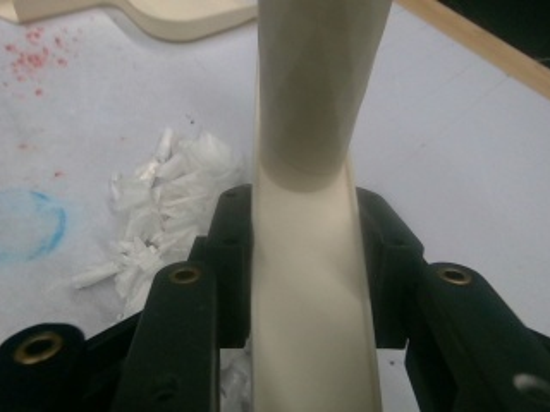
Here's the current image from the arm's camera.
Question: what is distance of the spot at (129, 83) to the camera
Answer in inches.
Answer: around 9.8 in

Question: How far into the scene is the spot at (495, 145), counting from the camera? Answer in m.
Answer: around 0.282 m

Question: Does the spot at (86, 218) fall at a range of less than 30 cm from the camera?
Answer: yes

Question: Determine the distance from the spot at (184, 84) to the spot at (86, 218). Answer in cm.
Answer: around 11.8 cm

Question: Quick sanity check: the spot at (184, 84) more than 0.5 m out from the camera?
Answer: no

